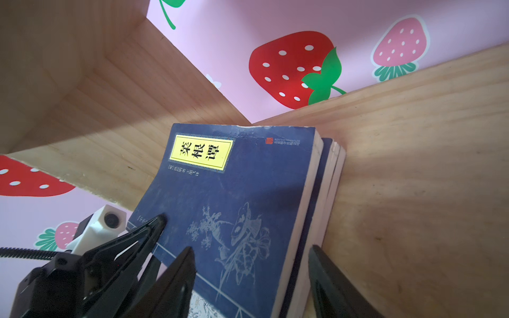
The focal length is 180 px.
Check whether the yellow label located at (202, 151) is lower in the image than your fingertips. no
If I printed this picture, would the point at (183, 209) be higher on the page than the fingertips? yes
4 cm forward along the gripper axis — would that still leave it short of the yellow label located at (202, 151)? yes
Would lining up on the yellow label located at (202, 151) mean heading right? no
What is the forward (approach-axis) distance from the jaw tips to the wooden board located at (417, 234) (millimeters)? 5
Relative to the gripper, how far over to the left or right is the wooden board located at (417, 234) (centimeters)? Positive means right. 9.1
